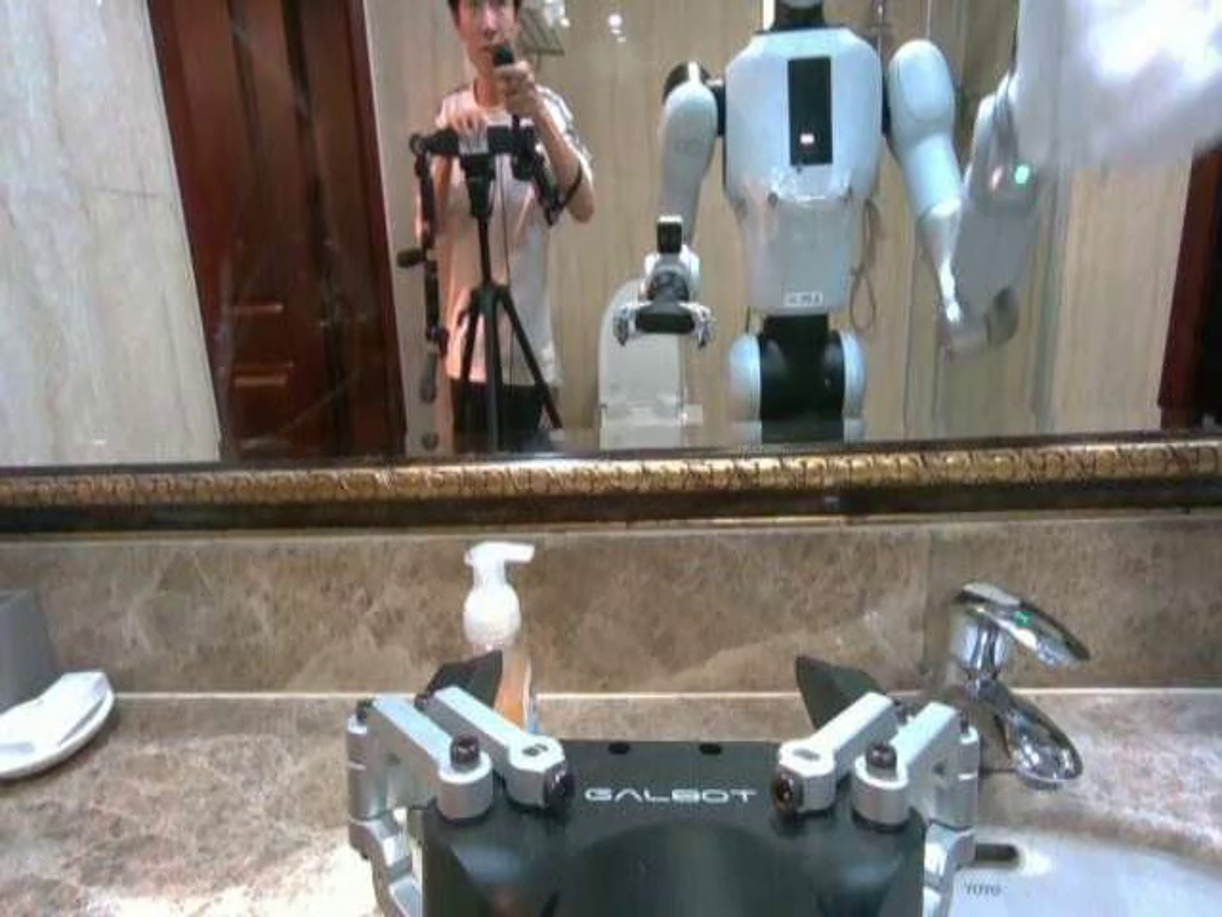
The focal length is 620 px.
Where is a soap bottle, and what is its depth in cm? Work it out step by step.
Position in the image: (489, 612)
Opposite edges: (466, 637), (524, 636)
Size in the image = √((524 − 466)² + (637 − 636)²) = 58 px
Real size ≈ 4.2 cm
Distance from the camera = focal length × real size / size in the image = 620 × 4.2 / 58 = 44.9 cm
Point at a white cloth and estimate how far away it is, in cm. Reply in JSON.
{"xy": [1117, 77], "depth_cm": 46.6}
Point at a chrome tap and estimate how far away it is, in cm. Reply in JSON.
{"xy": [995, 621], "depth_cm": 42.9}
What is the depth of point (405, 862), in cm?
14.8
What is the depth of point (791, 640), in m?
0.56
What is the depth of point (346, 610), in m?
0.58
